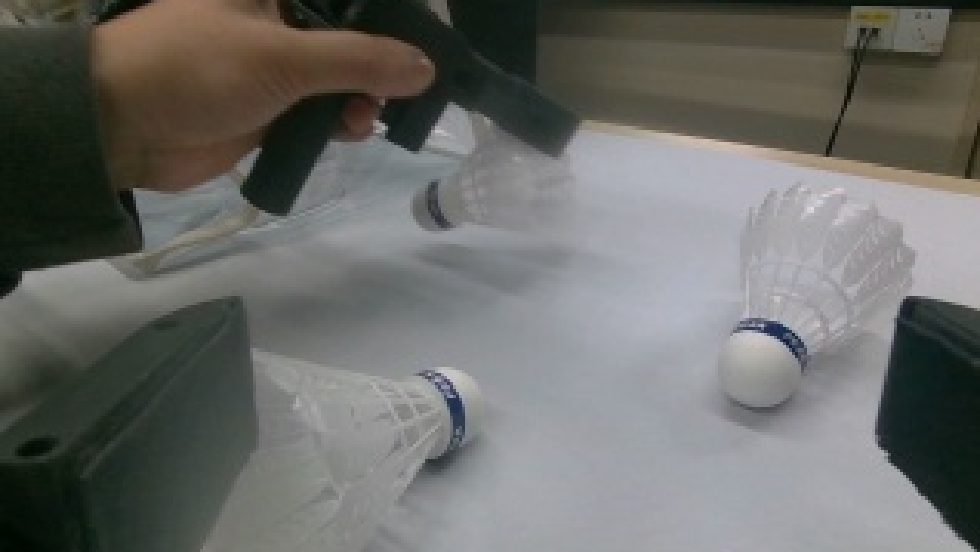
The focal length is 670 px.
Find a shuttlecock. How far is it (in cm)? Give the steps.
Location: (824, 254)
Endpoints: (746, 230), (841, 340)
Size in pixels = √((841 − 746)² + (340 − 230)²) = 145 px
Actual size ≈ 5.2 cm
Distance from the camera = focal length × actual size ÷ size in pixels = 670 × 5.2 ÷ 145 = 24.0 cm
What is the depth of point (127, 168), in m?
0.236
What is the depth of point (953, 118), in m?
1.309
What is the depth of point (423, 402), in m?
0.188
